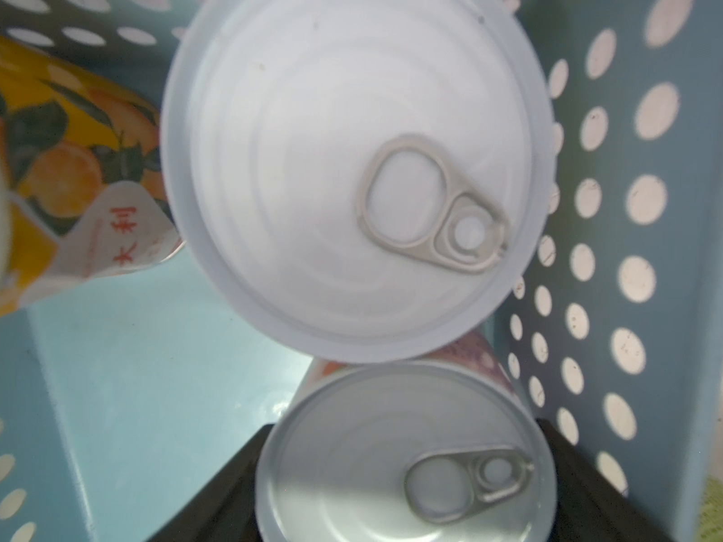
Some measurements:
Tell me whether the light blue basket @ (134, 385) is left or right of the end effector.

In this image, the light blue basket sits on the gripper's left.

The light blue basket: how far in front of the fingers, along the direction the hand points?

Counting only the direction the gripper points, the light blue basket is ahead of the jaw tips by 0.032 m.

